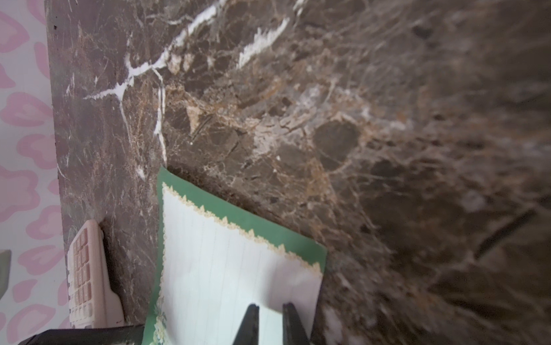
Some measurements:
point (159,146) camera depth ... 0.152 m
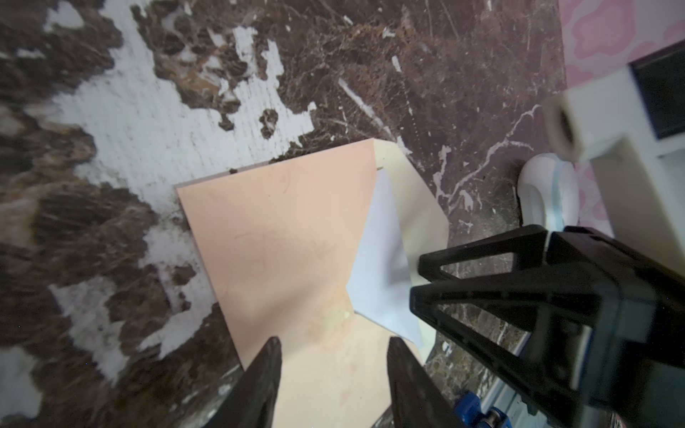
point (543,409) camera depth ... 0.107 m
